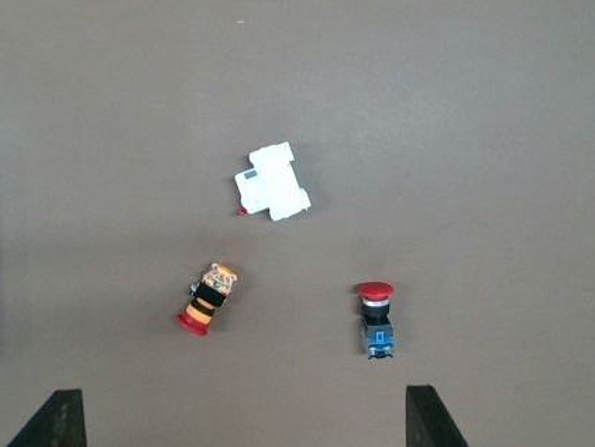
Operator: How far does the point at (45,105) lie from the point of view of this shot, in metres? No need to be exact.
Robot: 0.59 metres.
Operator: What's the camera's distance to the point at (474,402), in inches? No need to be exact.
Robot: 26 inches.
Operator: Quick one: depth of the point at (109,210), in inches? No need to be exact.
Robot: 24 inches.
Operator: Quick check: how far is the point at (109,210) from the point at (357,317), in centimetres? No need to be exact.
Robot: 31 centimetres.
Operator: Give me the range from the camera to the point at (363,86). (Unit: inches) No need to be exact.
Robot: 24 inches.
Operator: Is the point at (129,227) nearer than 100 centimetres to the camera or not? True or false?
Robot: True.
